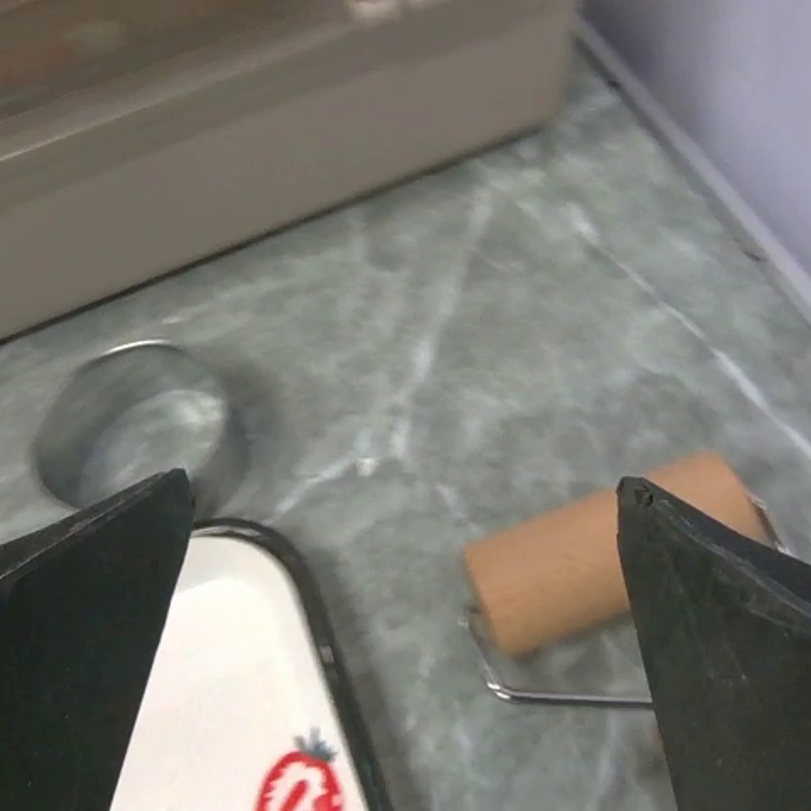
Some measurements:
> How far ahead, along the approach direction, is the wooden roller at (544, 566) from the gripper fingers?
Approximately 2.9 cm.
